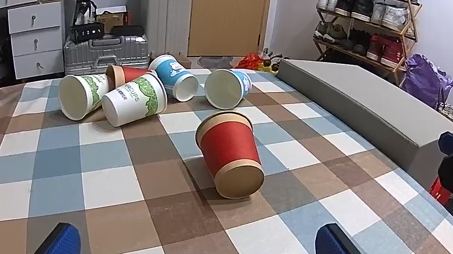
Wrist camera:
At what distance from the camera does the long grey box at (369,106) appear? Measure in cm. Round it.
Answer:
46 centimetres
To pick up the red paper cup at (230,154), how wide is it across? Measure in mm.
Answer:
57 millimetres
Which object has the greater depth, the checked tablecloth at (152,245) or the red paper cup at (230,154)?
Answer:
the red paper cup
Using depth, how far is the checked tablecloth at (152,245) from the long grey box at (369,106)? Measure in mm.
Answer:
471 millimetres
